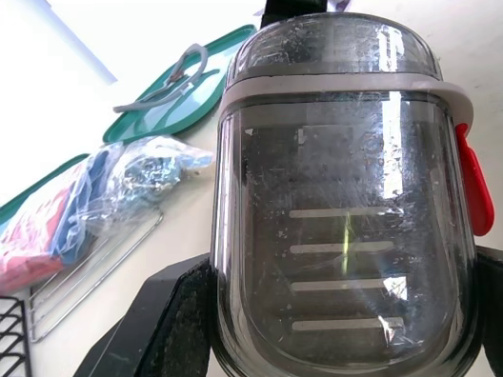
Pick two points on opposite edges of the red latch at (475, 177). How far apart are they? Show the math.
Actual size ≈ 3.1 cm
Edges: (465, 125), (486, 233)
Size in pixels = √((486 - 465)² + (233 - 125)²) = 110 px
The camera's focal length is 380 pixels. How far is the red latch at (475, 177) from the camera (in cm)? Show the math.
Depth = focal length · actual size / size in pixels = 380 · 3.1 / 110 = 10.7 cm
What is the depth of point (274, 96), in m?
0.095
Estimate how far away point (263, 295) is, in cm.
8.3
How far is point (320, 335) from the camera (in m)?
0.080
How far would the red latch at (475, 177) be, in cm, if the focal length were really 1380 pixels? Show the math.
Depth = focal length · actual size / size in pixels = 1380 · 3.1 / 110 = 38.9 cm
